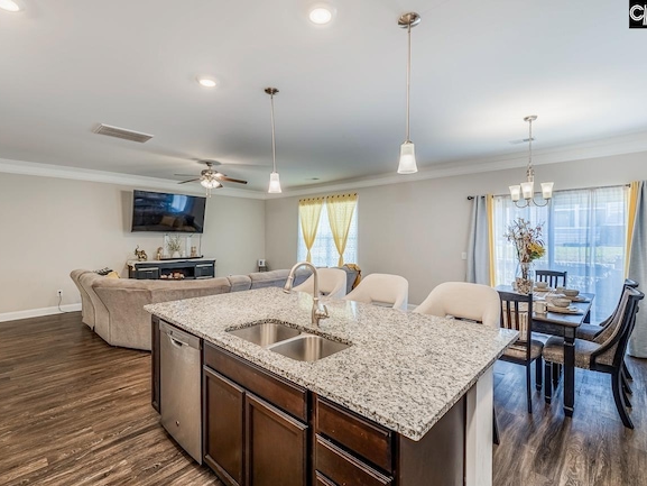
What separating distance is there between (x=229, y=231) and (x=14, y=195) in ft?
13.1

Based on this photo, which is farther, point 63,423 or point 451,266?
point 451,266

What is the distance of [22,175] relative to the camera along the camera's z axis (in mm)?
5402

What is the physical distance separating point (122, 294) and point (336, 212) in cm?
446

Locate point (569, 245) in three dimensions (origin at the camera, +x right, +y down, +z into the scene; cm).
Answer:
(338, 3, 439)

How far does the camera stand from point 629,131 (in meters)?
3.82

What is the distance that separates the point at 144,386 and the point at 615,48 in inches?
184

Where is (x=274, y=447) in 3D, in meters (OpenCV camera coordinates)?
(-0.22, 0.92, 1.44)

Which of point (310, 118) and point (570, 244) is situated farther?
point (570, 244)

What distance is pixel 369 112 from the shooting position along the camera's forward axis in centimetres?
324

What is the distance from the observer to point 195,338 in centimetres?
194

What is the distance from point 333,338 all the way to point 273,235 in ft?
23.4

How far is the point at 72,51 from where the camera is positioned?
219 centimetres

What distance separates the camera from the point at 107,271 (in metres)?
5.42

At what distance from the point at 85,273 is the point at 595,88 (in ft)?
20.6

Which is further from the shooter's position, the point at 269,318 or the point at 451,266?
the point at 451,266

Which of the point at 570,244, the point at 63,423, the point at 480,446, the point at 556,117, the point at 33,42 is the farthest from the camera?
the point at 570,244

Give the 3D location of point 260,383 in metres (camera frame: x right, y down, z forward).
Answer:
(-0.30, 0.66, 1.50)

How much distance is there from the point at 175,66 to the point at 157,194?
479 cm

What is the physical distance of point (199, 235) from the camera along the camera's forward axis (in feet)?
24.9

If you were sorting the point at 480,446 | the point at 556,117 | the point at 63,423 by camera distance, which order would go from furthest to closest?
the point at 556,117 → the point at 63,423 → the point at 480,446

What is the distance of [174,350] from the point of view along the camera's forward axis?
2.16 meters

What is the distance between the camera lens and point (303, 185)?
773cm
